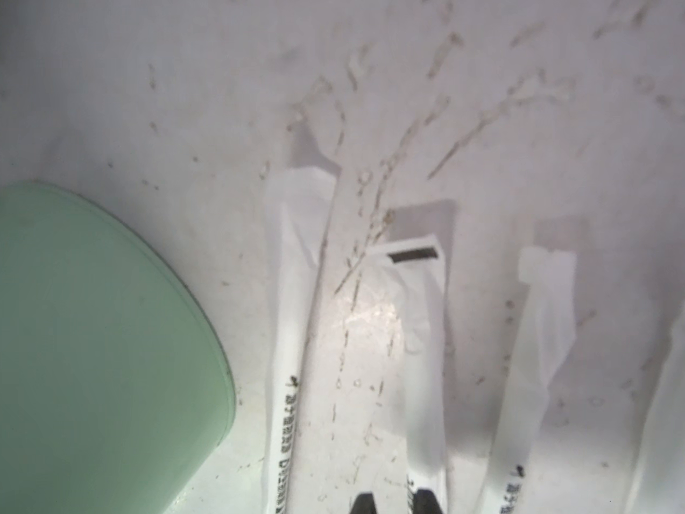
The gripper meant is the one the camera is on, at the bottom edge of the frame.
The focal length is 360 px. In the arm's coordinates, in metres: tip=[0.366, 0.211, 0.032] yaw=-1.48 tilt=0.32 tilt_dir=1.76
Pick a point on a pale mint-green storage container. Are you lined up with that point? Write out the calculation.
Pale mint-green storage container: pixel (58, 384)
Where the gripper would land: (411, 460)
Offset right in the image ≈ -0.069 m
Offset up in the image ≈ 0.038 m
Image right, in the arm's axes = (cos(yaw), sin(yaw)) = (cos(-1.48), sin(-1.48)) = (0.091, -0.996)
Image up, in the arm's axes = (-sin(yaw), cos(yaw)) = (0.996, 0.091)
Move = offset right * image right + offset up * image up = -0.069 * (0.091, -0.996) + 0.038 * (0.996, 0.091) = (0.032, 0.072) m
Goal = tip + move = (0.366, 0.211) + (0.032, 0.072) = (0.398, 0.283) m
Distance to move = sqrt(0.032^2 + 0.072^2) = 0.079 m
Lined up (within 0.02 m)? 0.079 >= 0.02, so no
